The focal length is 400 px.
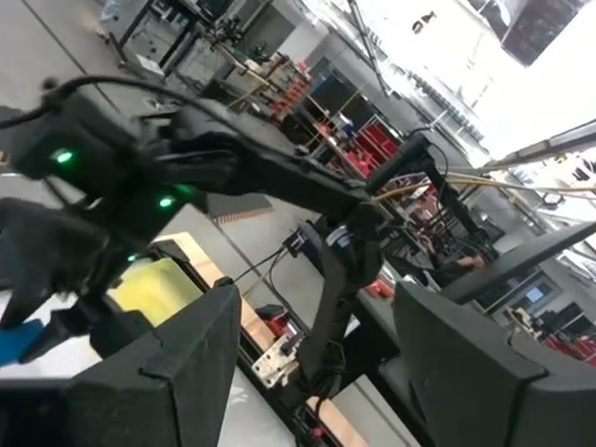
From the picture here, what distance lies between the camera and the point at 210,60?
4088 mm

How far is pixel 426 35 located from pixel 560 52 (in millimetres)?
1625

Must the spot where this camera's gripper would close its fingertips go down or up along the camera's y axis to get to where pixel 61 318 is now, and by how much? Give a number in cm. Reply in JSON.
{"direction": "down", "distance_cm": 5.8}

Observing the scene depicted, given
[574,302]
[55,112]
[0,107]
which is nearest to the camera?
[55,112]

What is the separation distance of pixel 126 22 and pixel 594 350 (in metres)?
5.99

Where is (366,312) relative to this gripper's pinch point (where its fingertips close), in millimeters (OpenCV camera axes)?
(170, 208, 929)

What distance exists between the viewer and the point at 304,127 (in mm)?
4700

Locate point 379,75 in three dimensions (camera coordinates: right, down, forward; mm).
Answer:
(949, -1741, 4765)

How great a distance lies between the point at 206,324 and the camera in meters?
0.08

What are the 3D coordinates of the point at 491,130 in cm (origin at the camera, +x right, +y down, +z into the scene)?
(213.2, -102.3, 452.1)

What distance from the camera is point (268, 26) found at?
460.5 cm

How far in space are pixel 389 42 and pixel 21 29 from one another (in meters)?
3.63

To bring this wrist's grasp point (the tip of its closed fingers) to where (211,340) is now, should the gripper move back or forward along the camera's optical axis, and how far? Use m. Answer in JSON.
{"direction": "back", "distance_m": 0.033}

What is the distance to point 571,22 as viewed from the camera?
2712 millimetres

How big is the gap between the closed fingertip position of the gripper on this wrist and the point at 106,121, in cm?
24.5

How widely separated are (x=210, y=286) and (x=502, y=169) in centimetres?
444.5

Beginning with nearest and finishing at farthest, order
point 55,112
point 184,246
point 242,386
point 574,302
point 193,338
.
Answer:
1. point 193,338
2. point 55,112
3. point 242,386
4. point 184,246
5. point 574,302

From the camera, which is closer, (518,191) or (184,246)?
(184,246)

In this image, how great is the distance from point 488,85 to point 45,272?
191.19 inches

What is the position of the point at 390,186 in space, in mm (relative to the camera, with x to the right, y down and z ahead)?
(259, -103, 1147)

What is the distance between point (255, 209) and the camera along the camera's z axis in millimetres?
3776

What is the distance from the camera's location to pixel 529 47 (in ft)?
10.71

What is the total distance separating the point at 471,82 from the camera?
4.44m

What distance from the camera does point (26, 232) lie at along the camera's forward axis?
284 millimetres

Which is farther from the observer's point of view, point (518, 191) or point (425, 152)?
point (518, 191)

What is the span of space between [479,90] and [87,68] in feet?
12.69
